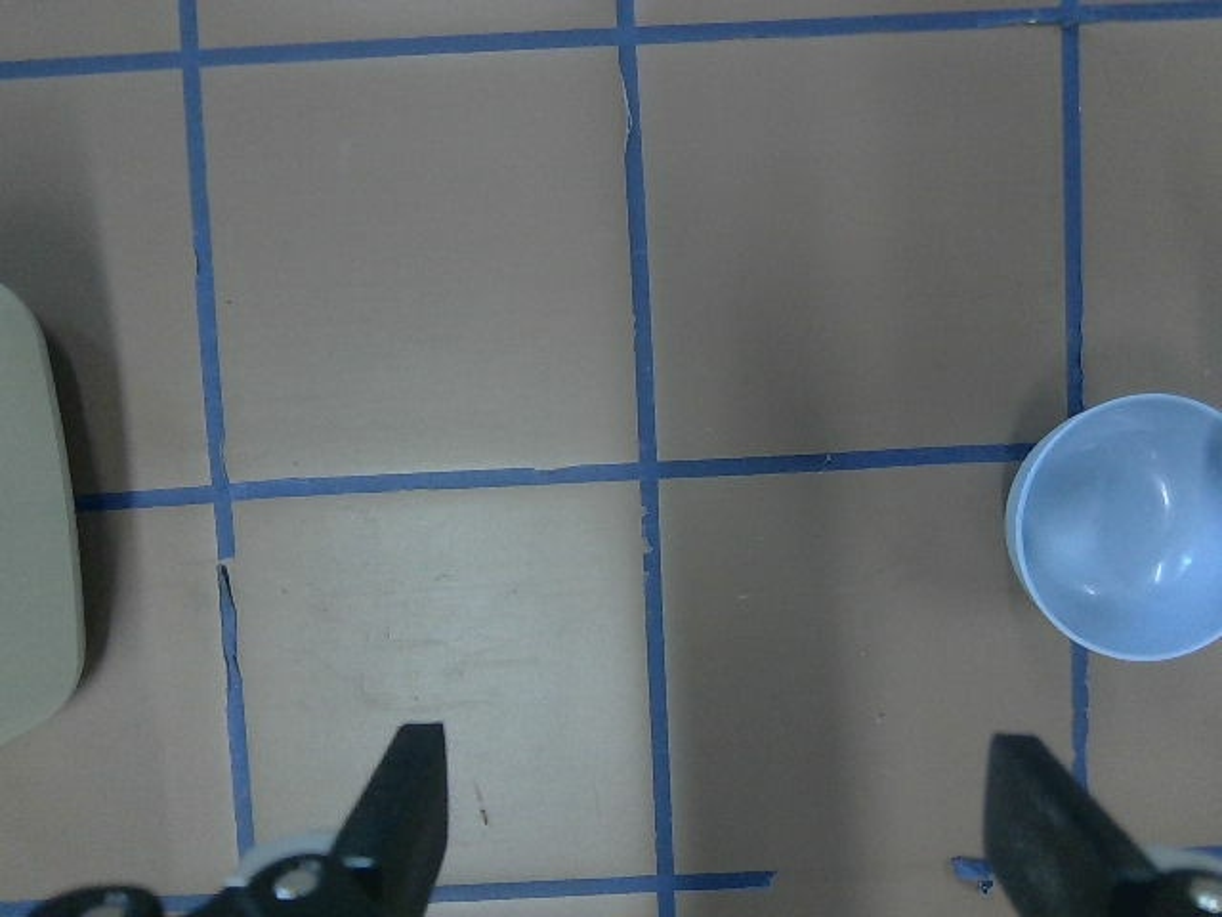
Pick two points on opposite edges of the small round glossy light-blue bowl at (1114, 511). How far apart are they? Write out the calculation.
Real size ≈ 12.9 cm
Opposite edges: (1114, 402), (1114, 656)
Apparent size = 656 − 402 = 254 px
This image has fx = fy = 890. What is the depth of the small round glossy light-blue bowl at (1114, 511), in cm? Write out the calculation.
Depth = focal length × real size ÷ apparent size = 890 × 12.9 ÷ 254 = 45.2 cm
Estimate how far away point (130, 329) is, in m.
0.493
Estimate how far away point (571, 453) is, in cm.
49.6
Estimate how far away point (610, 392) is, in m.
0.494
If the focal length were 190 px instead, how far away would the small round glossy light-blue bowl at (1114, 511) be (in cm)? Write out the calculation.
Depth = focal length × real size ÷ apparent size = 190 × 12.9 ÷ 254 = 9.6 cm
